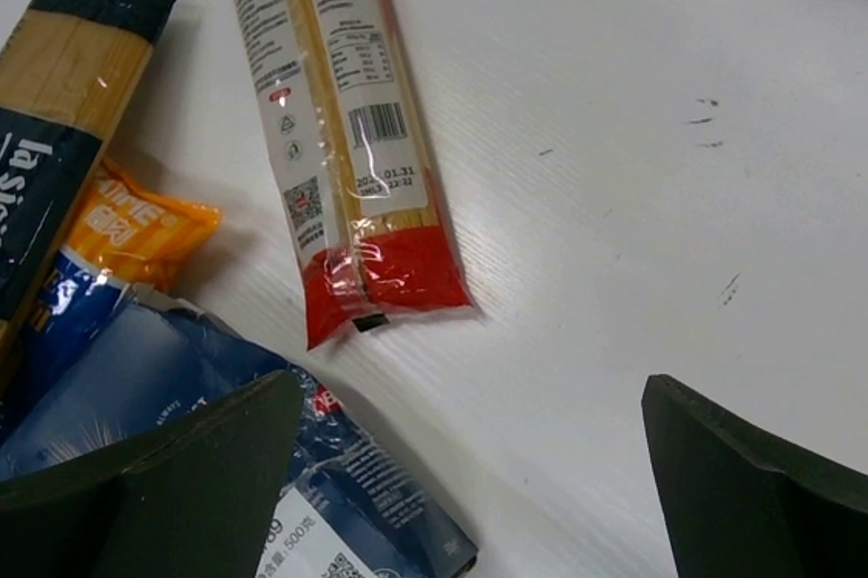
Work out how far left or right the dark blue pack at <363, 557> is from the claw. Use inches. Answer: left by 2
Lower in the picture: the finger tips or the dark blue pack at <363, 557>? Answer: the dark blue pack at <363, 557>
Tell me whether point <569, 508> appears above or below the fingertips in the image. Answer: below
